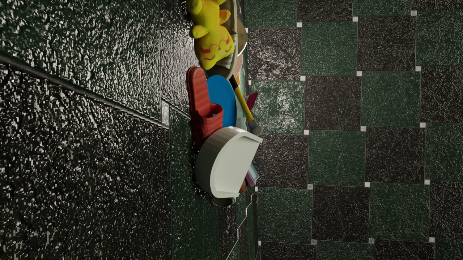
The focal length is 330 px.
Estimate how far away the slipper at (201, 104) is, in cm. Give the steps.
Edges: (190, 67), (199, 149)
Physical span across the view ≈ 21.1 cm
Span in pixels = √((199 − 190)² + (149 − 67)²) = 82 px
Depth = focal length × physical span ÷ span in pixels = 330 × 21.1 ÷ 82 = 84.9 cm
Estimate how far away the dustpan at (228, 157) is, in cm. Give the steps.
Edges: (238, 128), (209, 193)
Physical span across the view ≈ 19.4 cm
Span in pixels = √((238 − 209)² + (193 − 128)²) = 71 px
Depth = focal length × physical span ÷ span in pixels = 330 × 19.4 ÷ 71 = 90.2 cm
